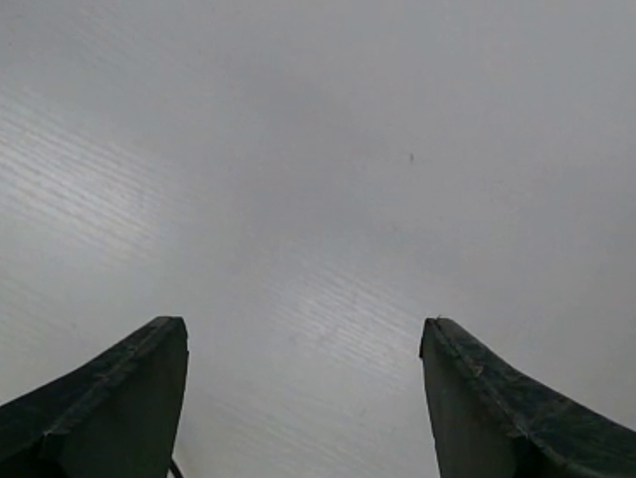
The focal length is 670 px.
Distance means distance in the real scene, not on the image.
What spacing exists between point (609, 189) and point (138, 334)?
0.400 meters

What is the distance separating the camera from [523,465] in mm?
72

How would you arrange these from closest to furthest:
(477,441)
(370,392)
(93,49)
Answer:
(477,441)
(93,49)
(370,392)

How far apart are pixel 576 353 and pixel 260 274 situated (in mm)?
218

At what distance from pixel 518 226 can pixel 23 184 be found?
0.290 m

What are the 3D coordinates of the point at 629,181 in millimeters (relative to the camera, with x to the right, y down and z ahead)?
(215, -39, 458)

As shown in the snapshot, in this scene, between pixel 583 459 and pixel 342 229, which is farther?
pixel 342 229

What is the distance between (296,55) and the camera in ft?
1.275

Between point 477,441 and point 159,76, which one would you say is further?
point 159,76

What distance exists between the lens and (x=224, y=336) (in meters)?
0.366

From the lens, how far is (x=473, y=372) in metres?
0.105

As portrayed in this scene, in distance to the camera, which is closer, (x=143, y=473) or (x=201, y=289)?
(x=143, y=473)

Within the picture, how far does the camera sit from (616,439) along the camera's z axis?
0.078 m

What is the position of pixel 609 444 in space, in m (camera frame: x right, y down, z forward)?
(0.033, 0.023, 0.075)

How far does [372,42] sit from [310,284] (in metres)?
0.149

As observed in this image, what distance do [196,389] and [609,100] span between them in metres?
0.331

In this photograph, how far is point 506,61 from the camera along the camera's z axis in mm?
432

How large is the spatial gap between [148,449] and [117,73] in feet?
0.921

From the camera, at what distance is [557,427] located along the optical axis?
8.2 centimetres

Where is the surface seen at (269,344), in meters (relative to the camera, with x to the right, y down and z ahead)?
(-0.027, 0.059, 0.373)

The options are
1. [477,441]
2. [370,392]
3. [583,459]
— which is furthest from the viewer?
[370,392]

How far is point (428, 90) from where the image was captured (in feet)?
1.357

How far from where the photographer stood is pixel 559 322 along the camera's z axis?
432 mm
